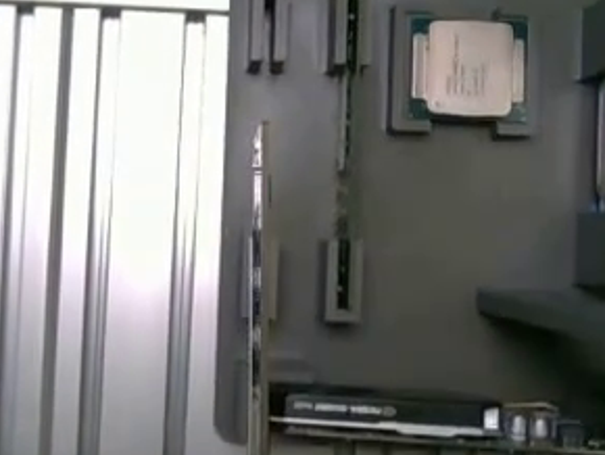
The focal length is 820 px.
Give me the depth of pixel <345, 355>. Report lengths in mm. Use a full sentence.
In camera coordinates, pixel <345, 355> has a depth of 376mm.

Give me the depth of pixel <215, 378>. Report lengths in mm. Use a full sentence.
In camera coordinates, pixel <215, 378> has a depth of 375mm.

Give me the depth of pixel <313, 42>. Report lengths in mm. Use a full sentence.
In camera coordinates, pixel <313, 42> has a depth of 378mm.

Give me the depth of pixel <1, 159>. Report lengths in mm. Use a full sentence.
In camera coordinates, pixel <1, 159> has a depth of 366mm.

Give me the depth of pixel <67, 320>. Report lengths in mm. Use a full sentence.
In camera coordinates, pixel <67, 320> has a depth of 369mm.

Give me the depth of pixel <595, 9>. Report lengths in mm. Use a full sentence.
In camera coordinates, pixel <595, 9> has a depth of 380mm.

